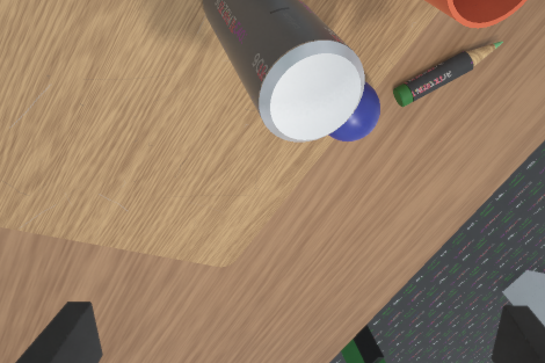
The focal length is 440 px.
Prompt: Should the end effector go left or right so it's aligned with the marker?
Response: right

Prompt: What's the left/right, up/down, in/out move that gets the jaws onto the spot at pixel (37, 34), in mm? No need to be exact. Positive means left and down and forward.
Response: (158, -53, 196)

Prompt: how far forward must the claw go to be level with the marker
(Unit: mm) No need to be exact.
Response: 306

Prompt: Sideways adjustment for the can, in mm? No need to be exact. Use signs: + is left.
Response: 7

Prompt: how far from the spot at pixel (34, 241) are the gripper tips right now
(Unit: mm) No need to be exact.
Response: 340

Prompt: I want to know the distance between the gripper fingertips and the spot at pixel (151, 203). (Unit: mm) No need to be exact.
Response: 304

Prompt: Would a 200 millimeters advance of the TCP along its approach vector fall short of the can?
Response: no

